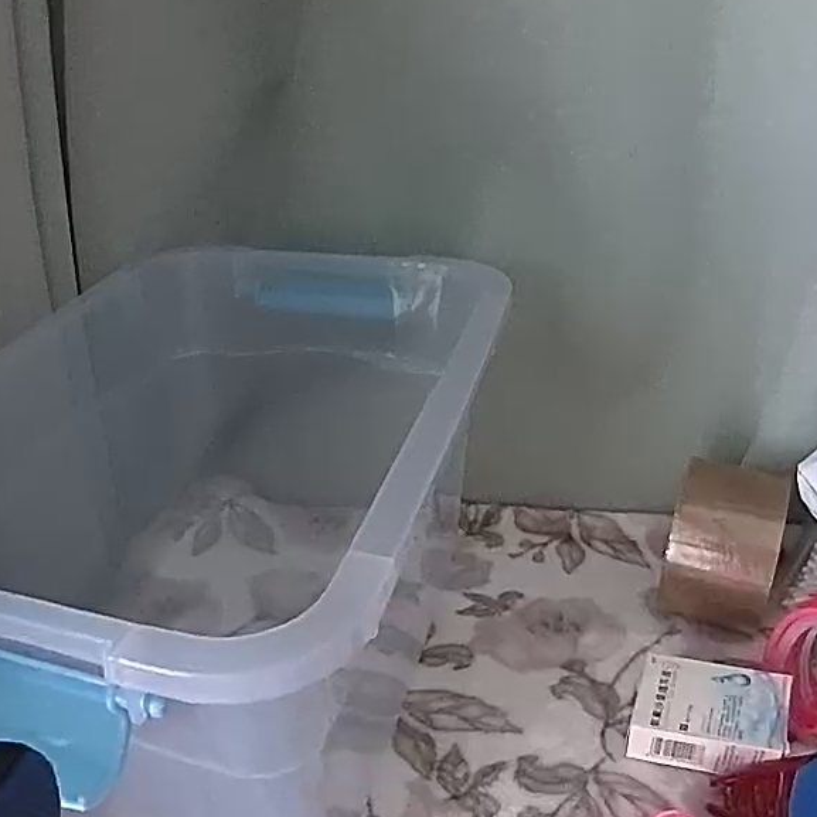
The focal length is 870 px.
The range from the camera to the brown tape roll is 15.3 inches.
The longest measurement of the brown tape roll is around 3.0 inches.
